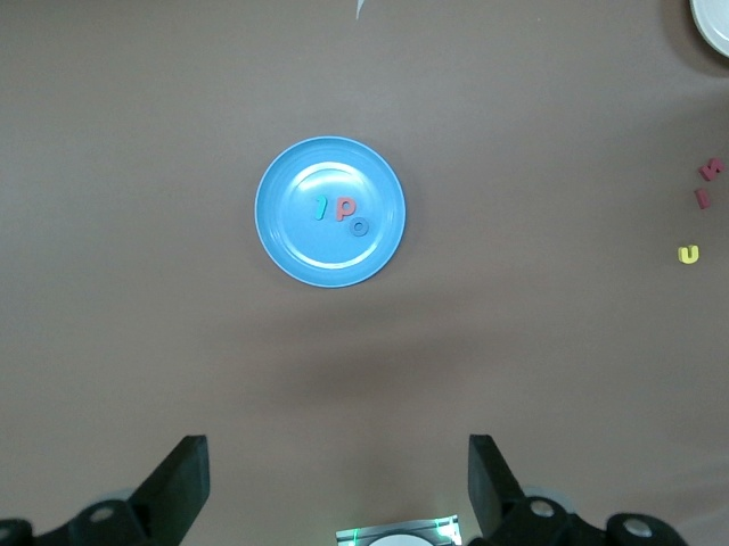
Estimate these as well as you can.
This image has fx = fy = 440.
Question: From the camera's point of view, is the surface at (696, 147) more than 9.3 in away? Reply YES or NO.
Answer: YES.

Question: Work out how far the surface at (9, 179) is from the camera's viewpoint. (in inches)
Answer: Around 23.3 in.

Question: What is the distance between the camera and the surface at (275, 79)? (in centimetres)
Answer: Approximately 57.2 cm.

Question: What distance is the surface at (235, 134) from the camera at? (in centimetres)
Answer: It's 58.4 cm away.

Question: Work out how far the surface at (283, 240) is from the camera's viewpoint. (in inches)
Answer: It's roughly 23.6 in from the lens.

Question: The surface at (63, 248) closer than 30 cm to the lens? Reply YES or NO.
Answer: NO.

